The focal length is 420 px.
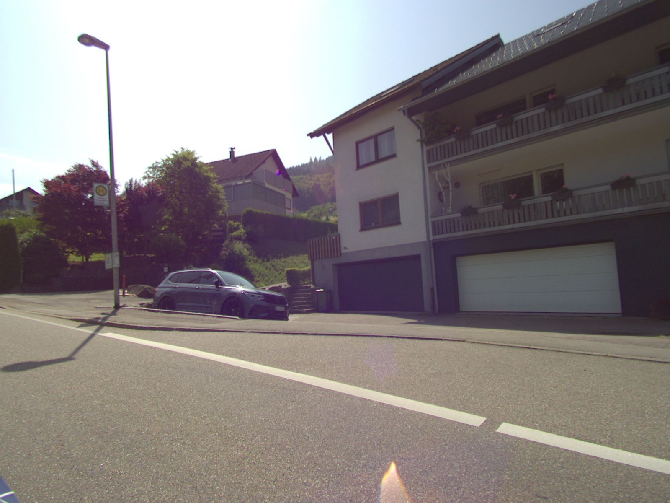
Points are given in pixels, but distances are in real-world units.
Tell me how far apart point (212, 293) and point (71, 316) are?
3.69 meters

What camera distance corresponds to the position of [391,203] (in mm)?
18165

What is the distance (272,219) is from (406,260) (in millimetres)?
19002

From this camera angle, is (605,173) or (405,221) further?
(405,221)

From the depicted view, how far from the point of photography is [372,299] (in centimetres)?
1878

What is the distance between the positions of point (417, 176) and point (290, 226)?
21.0 m

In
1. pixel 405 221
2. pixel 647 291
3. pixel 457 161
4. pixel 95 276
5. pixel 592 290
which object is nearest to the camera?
pixel 647 291

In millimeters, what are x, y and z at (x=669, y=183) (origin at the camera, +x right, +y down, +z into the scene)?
(8495, -1677, 11336)

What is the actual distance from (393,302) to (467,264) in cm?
367

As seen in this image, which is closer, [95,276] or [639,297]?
[639,297]

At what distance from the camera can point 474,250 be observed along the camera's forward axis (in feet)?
49.3

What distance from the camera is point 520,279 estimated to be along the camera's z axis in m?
14.3

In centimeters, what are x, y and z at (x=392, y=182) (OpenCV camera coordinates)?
(237, -280, 1763)

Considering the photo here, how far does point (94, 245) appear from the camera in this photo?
24331 mm

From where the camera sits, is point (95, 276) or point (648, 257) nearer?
point (648, 257)

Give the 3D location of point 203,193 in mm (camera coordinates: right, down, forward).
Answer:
(-9403, -4055, 29196)

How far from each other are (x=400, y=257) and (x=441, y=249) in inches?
79.9

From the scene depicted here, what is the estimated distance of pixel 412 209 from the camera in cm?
1688

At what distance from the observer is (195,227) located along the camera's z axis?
94.8ft

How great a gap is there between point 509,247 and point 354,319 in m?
5.82

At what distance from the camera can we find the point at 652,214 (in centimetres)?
1157

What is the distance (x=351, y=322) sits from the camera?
14.5 m

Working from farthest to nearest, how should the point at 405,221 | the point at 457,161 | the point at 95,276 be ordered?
the point at 95,276, the point at 405,221, the point at 457,161
